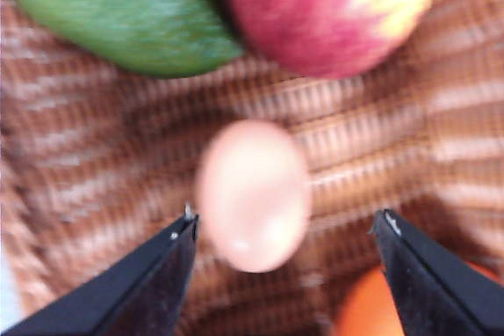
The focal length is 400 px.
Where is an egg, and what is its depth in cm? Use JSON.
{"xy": [252, 182], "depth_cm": 14.6}
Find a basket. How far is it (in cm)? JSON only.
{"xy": [443, 136], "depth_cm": 17.6}
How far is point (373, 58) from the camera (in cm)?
13.6
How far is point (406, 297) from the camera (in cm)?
10.3
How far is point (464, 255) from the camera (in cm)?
18.2
